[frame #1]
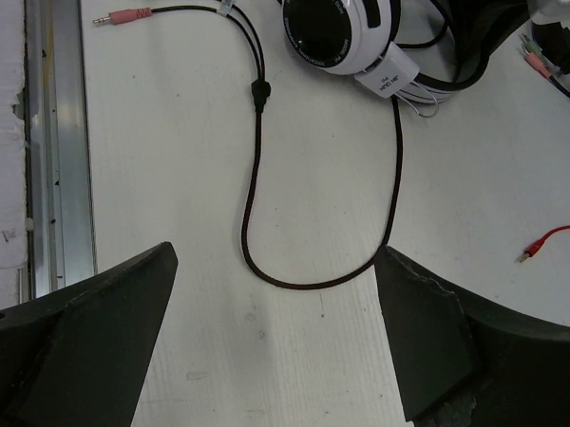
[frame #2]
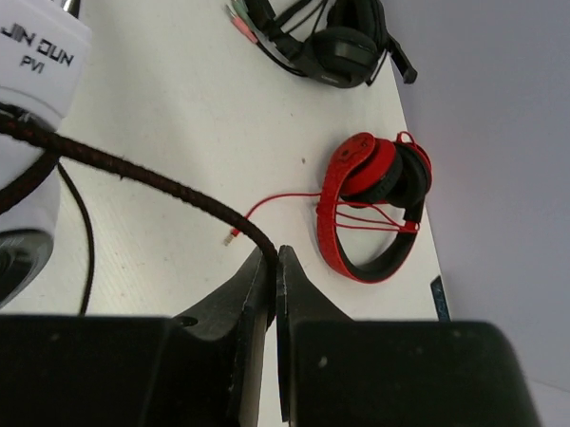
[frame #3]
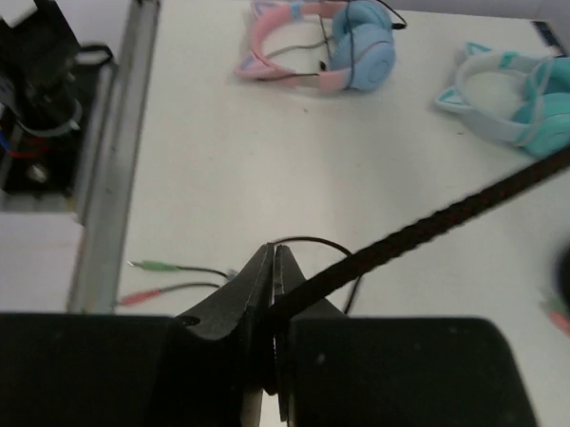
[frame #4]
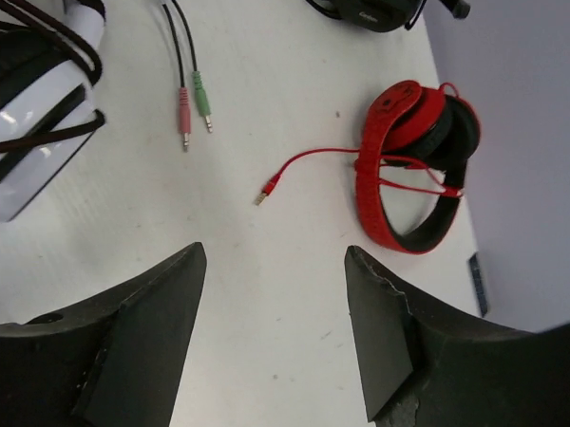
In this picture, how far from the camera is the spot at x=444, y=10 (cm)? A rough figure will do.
approximately 48 cm

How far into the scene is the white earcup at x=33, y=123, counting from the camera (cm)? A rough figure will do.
approximately 15 cm

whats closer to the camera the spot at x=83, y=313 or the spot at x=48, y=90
the spot at x=83, y=313

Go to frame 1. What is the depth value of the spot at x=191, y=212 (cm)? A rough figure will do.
approximately 28 cm

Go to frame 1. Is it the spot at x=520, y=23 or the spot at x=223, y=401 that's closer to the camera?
the spot at x=223, y=401

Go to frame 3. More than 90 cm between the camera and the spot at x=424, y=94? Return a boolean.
false

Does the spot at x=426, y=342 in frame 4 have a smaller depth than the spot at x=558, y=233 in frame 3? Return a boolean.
true

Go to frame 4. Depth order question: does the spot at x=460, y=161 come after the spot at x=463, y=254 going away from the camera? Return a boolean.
false

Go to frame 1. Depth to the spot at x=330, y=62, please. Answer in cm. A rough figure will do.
approximately 30 cm

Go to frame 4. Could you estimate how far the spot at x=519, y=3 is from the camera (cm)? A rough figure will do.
approximately 42 cm

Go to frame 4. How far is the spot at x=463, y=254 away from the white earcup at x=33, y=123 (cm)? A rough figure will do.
approximately 55 cm

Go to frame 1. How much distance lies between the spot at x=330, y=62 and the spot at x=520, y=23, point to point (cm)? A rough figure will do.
approximately 17 cm

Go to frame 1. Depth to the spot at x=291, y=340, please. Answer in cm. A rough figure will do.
approximately 27 cm

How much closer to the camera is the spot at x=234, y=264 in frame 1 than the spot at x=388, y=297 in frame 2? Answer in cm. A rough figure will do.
27 cm

